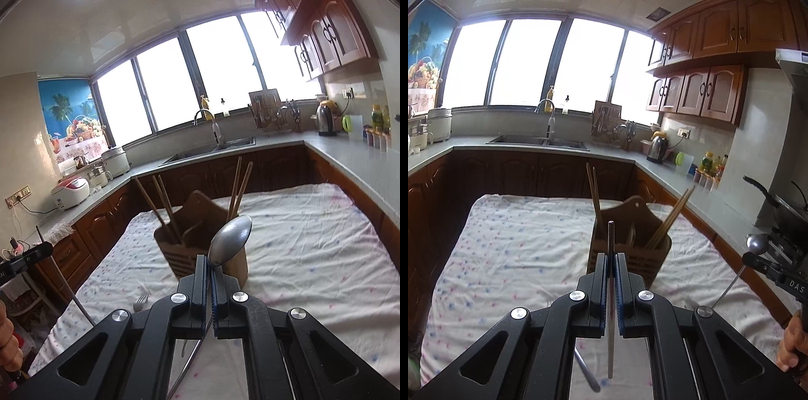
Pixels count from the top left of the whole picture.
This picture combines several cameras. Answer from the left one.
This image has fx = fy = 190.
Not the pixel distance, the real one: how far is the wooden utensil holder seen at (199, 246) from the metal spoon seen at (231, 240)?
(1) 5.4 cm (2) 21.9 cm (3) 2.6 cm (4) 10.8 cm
2

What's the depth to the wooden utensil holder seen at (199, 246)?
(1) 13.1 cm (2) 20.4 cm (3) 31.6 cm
3

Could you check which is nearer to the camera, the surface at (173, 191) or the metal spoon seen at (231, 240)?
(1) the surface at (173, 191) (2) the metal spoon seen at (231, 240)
2

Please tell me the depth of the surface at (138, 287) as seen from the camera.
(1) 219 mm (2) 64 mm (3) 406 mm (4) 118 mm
3

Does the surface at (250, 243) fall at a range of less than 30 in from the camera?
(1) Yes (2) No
1

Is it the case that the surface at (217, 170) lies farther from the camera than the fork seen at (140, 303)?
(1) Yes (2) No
1

